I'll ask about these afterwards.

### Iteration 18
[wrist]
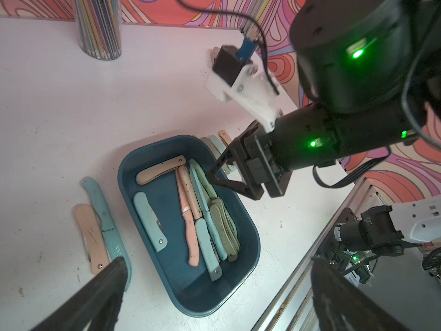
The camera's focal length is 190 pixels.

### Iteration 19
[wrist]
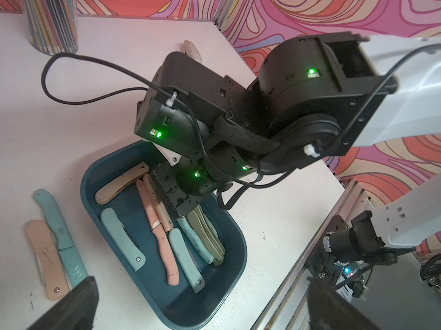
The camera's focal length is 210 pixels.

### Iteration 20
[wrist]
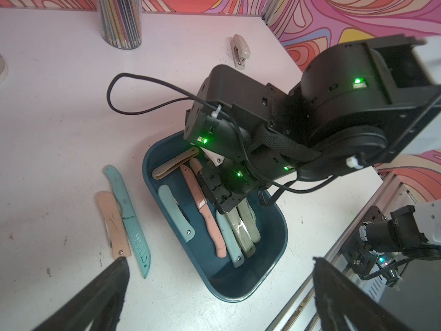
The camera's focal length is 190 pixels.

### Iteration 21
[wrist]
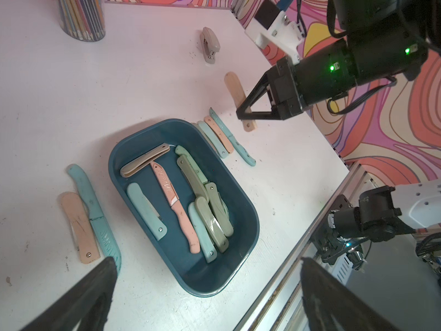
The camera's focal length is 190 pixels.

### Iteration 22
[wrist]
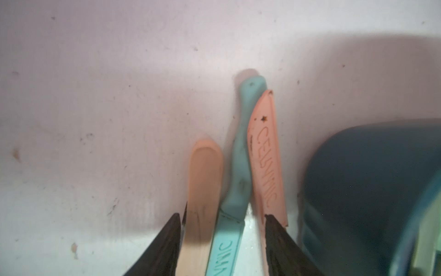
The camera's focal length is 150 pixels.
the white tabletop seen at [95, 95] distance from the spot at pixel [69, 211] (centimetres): 6.8
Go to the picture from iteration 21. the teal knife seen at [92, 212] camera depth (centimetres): 25.1
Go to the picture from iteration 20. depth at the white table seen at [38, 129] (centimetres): 28.3
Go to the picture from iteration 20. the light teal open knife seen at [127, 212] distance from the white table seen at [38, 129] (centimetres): 18.7
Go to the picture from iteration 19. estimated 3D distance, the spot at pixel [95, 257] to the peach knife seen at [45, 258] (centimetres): 5.6
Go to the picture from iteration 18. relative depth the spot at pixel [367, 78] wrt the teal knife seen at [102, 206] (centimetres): -16.2
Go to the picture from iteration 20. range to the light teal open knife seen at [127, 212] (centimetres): 27.6
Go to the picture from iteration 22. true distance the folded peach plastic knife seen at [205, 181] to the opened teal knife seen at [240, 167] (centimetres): 2.4
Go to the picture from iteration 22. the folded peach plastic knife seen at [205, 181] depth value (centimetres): 9.7
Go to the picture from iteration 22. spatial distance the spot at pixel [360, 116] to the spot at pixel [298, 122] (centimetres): 4.8
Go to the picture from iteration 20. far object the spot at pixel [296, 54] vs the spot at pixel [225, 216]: spot at pixel [296, 54]
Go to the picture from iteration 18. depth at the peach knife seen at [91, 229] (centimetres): 26.2
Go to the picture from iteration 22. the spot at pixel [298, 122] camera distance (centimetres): 10.8
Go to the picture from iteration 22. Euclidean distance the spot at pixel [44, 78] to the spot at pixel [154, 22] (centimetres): 6.5
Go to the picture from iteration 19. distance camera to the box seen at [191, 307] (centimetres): 28.2
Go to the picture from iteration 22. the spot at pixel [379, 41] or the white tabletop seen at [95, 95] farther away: spot at pixel [379, 41]
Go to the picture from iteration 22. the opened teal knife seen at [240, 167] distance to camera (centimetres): 9.8
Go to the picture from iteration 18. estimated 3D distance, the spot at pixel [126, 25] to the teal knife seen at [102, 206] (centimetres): 46.8
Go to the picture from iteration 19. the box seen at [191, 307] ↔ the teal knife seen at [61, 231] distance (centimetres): 19.9
